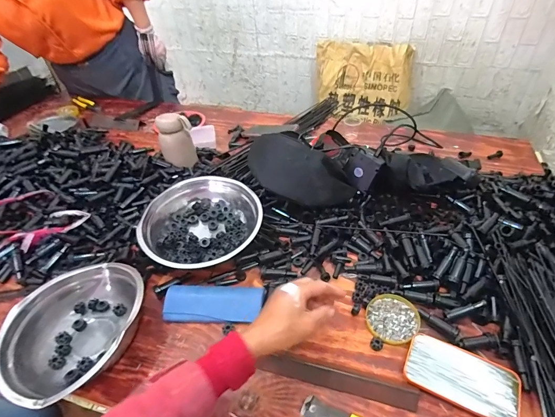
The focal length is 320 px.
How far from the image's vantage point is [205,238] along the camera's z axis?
2.052ft

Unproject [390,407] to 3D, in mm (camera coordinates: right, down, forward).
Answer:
(155, 272, 413)

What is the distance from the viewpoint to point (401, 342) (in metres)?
0.47

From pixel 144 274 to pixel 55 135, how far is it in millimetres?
653

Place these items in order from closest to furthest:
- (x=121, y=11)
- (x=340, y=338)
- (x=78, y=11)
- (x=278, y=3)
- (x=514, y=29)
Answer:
(x=340, y=338) → (x=78, y=11) → (x=121, y=11) → (x=514, y=29) → (x=278, y=3)

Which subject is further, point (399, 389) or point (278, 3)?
point (278, 3)

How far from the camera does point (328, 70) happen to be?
5.261ft

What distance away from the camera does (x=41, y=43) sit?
1.16 meters

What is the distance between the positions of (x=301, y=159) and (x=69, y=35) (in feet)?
3.23

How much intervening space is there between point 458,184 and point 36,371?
0.85 m

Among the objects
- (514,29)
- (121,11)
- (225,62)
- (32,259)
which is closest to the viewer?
(32,259)

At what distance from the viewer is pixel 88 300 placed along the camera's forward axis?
1.865 feet

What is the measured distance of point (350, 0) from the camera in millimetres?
1557

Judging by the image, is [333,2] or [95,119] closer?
[95,119]

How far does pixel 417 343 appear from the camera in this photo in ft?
1.49

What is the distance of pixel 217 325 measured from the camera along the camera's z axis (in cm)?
53.9

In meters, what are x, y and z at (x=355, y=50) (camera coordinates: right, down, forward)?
(0.374, -0.741, 1.503)

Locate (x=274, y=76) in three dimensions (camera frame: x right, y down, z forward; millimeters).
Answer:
(-6, -773, 1917)

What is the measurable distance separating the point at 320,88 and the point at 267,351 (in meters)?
1.51

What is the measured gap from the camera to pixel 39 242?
67.5cm

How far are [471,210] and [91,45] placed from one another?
133.3 cm

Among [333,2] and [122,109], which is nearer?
[122,109]

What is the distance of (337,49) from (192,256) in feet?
4.44
